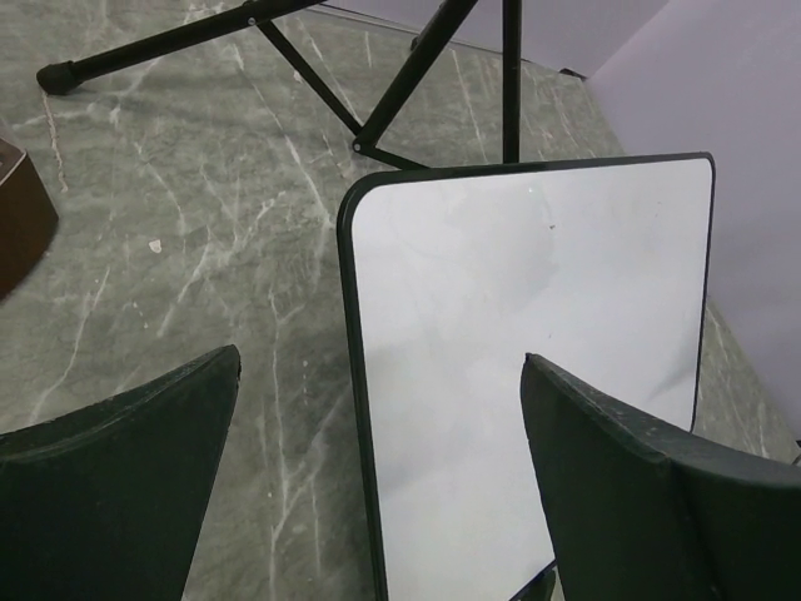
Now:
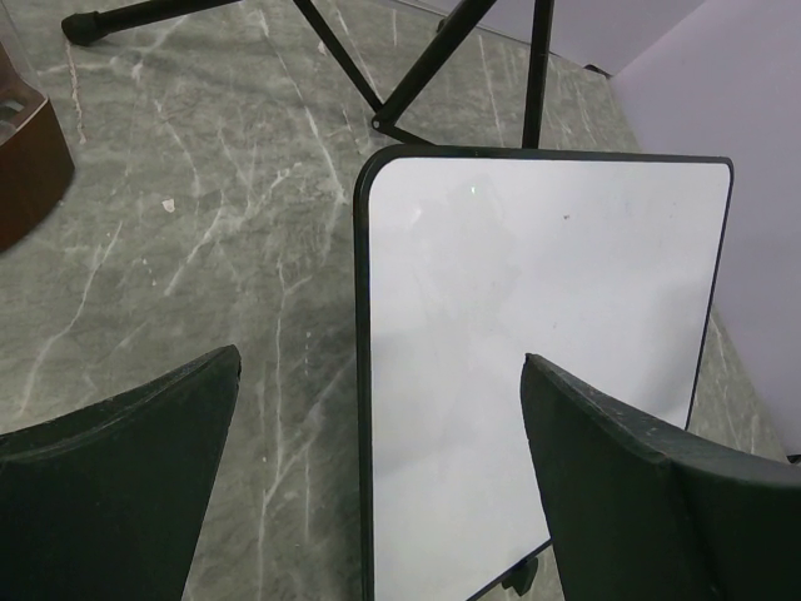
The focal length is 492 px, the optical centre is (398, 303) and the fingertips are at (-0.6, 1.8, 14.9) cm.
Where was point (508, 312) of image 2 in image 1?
[503, 323]
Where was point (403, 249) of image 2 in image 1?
[391, 274]
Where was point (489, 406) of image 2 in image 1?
[493, 418]
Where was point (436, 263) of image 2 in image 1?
[426, 280]
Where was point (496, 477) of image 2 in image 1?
[505, 492]
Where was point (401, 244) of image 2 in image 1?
[389, 265]
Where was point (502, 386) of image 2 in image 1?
[505, 397]
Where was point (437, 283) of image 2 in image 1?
[428, 302]
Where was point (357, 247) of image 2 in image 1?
[343, 268]
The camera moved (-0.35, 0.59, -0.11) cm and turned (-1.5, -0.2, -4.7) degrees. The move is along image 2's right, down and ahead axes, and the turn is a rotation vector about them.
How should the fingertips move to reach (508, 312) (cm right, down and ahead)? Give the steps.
In image 1: (503, 323)
Lens distortion: small
Without the rotation = (503, 323) rotated by (1.5, 0.2, 4.7) degrees = (503, 319)
Parallax in y = 319 - 312 = 7 px, too small to triangulate
Estimated depth ~ 28.9 cm
Right of the camera = (x - centre x) * depth / focal length = (508 - 398) * 28.9 / 492 = 6.5 cm
Down from the camera = (y - centre y) * depth / focal length = (312 - 303) * 28.9 / 492 = 0.5 cm
From the fingertips = (right, down, depth) - fingertips = (6.5, 0.5, 28.9) - (-0.6, 1.8, 14.9) = (7.1, -1.3, 14.0) cm
Would closing now pinch that exact spot? no
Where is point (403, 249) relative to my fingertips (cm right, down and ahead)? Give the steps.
In image 1: (391, 274)
Lens distortion: small
Without the rotation = (391, 274) rotated by (1.5, 0.2, 4.7) degrees = (396, 261)
Parallax in y = 261 - 249 = 12 px
Pixels from centre = 261 - 303 = -42 px
Depth = (focal length * move down - pixels from centre * move ahead) / parallax = (492 * 0.59 - (-42) * (-0.11)) / 12 = (290.28 - 4.62) / 12 = 285.66 / 12 = 23.8 cm
Right of the camera = (x - centre x) * depth / focal length = (403 - 398) * 23.8 / 492 = 0.2 cm
Down from the camera = (y - centre y) * depth / focal length = (249 - 303) * 23.8 / 492 = -2.6 cm
From the fingertips = (right, down, depth) - fingertips = (0.2, -2.6, 23.8) - (-0.6, 1.8, 14.9) = (0.8, -4.4, 8.9) cm
Would closing now pinch that exact spot? no
